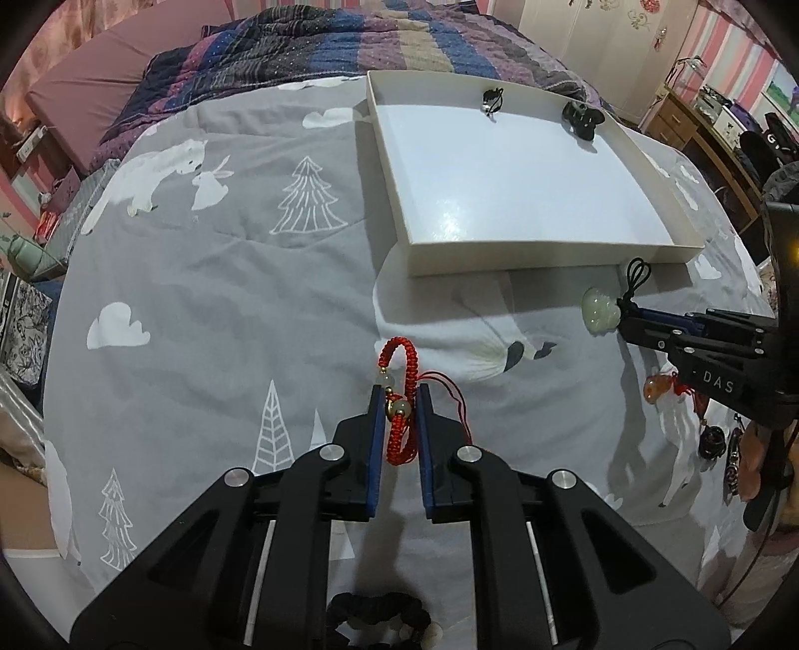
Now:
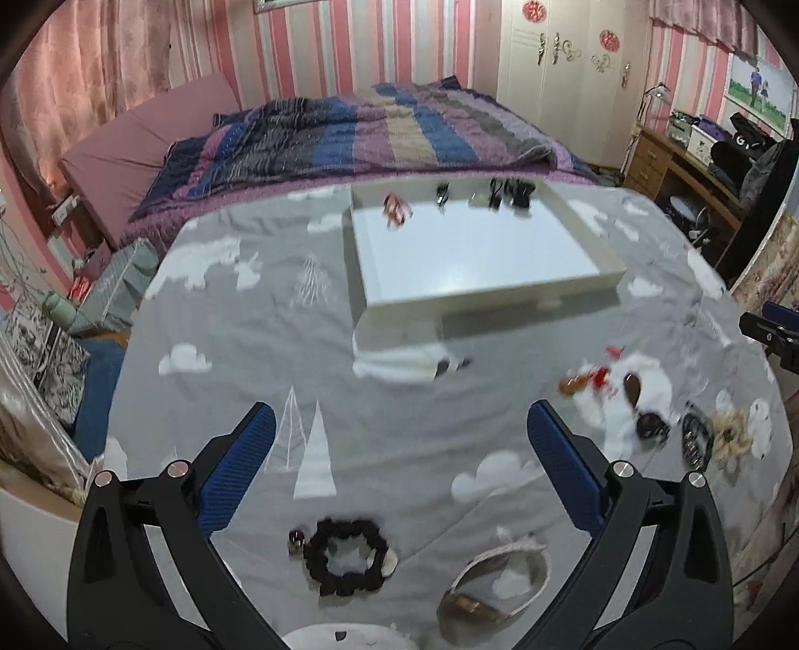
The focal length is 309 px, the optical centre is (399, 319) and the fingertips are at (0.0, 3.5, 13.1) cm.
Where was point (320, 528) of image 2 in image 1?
[335, 605]
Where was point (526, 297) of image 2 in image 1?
[609, 258]
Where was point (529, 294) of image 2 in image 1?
[613, 255]
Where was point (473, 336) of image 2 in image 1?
[554, 306]
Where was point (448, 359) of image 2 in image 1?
[522, 341]
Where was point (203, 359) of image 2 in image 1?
[139, 328]
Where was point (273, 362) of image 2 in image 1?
[241, 334]
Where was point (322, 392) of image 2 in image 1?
[324, 393]
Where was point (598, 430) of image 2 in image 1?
[674, 447]
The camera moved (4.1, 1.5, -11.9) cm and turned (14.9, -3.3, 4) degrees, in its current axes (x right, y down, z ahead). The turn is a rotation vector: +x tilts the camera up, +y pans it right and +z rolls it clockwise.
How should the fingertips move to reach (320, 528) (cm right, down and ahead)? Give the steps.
Same point in image 1: (335, 605)
Lens distortion: too large to triangulate
Depth by eye ≈ 17.8 cm
Right of the camera ≈ -5.6 cm
Down from the camera ≈ 14.9 cm
From the fingertips = (right, down, depth) − fingertips = (-5.6, 14.9, 17.8) − (0.0, 3.5, 13.1) = (-5.6, 11.4, 4.7) cm
Would closing now pinch that exact spot? no
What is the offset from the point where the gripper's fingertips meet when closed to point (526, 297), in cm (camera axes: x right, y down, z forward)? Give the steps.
Same point in image 1: (609, 258)
Lens distortion: too large to triangulate
Depth by eye ≈ 31.1 cm
Right of the camera ≈ 13.6 cm
Down from the camera ≈ -2.3 cm
From the fingertips = (right, down, depth) − fingertips = (13.6, -2.3, 31.1) − (0.0, 3.5, 13.1) = (13.6, -5.8, 18.0) cm
Would closing now pinch that exact spot? no
